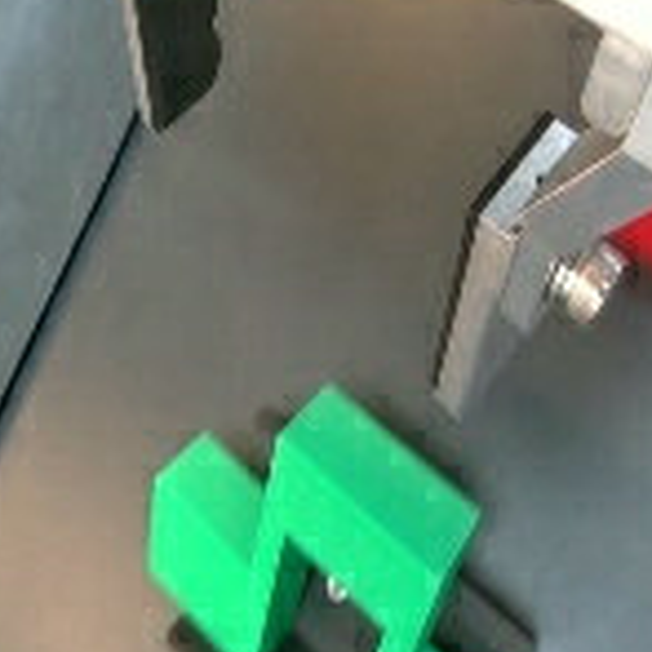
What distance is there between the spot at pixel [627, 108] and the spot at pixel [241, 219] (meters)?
Straight line: 0.260 meters.

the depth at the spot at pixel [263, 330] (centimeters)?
It's 33.2 centimeters away.

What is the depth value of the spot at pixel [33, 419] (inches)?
Estimated at 14.2 inches.

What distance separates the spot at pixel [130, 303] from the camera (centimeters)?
About 35.5 centimeters from the camera.

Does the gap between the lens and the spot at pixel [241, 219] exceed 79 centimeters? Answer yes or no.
No.

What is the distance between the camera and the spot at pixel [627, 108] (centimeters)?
Somewhere near 9.9 centimeters.

